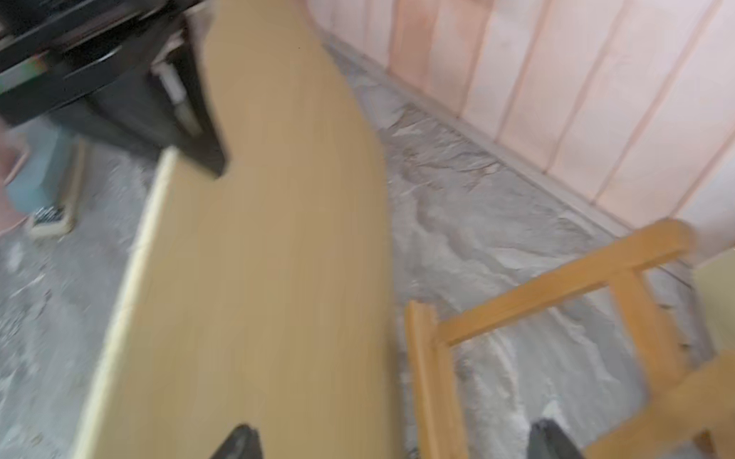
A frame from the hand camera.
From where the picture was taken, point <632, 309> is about 10.6 inches away.
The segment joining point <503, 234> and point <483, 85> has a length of 7.8 inches.
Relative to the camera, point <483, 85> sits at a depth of 24.3 inches.
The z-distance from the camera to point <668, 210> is 20.8 inches.
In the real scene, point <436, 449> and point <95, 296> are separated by 14.0 inches, point to point.
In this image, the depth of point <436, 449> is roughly 14.7 inches.
